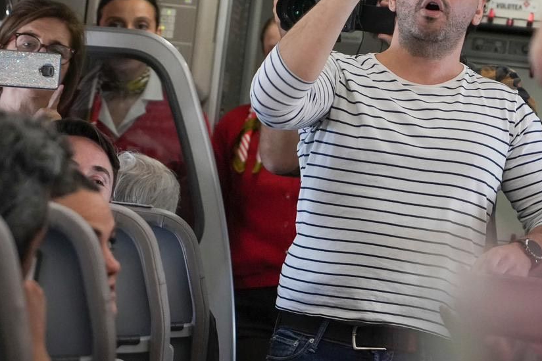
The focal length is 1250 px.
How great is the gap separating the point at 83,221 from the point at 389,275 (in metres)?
0.93

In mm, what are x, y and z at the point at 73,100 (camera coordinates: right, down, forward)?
(-735, -297, 4652)

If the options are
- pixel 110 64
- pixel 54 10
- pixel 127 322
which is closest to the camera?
pixel 127 322

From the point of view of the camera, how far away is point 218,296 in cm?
422

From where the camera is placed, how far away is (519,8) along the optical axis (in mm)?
6800

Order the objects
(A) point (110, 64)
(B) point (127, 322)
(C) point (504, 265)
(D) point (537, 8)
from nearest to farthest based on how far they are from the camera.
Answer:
(C) point (504, 265) → (B) point (127, 322) → (A) point (110, 64) → (D) point (537, 8)

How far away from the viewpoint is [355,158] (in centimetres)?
297

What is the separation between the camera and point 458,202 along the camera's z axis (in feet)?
9.66

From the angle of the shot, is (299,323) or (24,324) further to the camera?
(299,323)

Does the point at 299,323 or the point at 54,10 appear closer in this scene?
the point at 299,323

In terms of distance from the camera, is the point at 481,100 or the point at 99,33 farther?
the point at 99,33

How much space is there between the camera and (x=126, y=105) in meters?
4.80

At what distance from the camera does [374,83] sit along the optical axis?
306 centimetres

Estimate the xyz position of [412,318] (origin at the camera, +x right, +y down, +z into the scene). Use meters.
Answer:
(0.33, 0.32, 2.92)

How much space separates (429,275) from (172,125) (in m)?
2.00

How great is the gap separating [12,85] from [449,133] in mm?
1059

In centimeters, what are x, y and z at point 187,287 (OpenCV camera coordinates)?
(-24, 30, 354)

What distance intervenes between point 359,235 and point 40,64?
0.88 metres

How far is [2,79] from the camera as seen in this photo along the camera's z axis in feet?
9.88

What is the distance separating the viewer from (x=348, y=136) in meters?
2.98

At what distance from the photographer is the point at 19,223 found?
1818 mm

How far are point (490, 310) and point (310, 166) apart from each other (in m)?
1.40

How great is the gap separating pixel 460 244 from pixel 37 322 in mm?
1318
